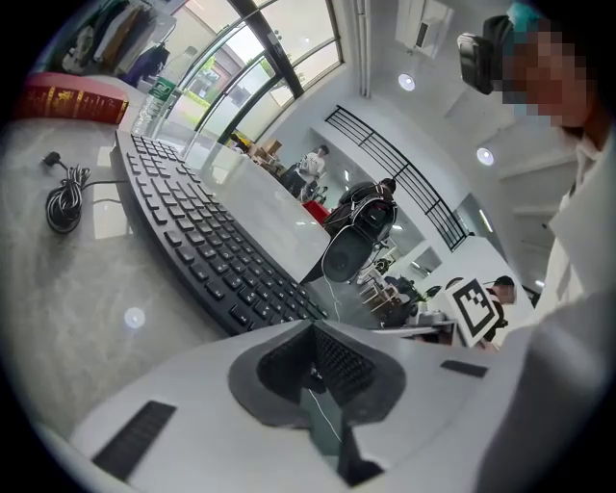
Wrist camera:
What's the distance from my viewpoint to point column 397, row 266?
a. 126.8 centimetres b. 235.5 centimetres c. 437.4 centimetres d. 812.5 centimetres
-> c
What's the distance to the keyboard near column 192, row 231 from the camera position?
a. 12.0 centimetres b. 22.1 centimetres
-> a
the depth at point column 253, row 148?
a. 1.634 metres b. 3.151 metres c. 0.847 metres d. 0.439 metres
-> b
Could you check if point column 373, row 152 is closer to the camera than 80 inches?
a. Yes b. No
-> b
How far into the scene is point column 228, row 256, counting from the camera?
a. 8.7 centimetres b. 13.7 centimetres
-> b
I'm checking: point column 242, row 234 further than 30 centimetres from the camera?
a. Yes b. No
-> b
